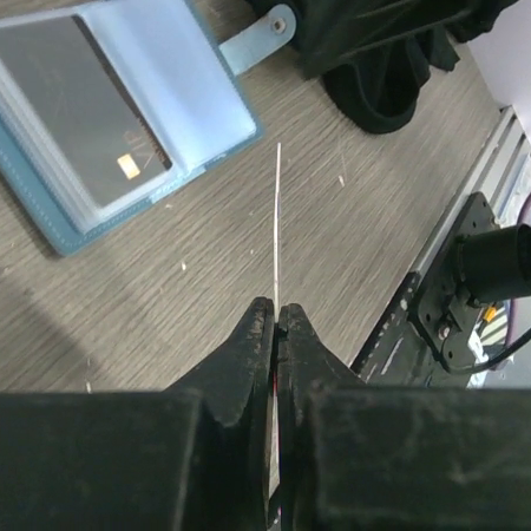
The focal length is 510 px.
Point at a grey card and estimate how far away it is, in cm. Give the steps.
Pixel: (58, 65)
Edge pixels: (29, 23), (136, 187)
Span in the image = sqrt((136 - 29)^2 + (187 - 23)^2) = 196 px
Actual span: about 8.5 cm
Depth = focal length * actual span / span in the image = 510 * 8.5 / 196 = 22.1 cm
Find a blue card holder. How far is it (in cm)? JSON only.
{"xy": [262, 38], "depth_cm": 31.3}
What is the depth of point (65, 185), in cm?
22.0
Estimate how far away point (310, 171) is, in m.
0.360
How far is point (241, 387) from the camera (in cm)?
8.2
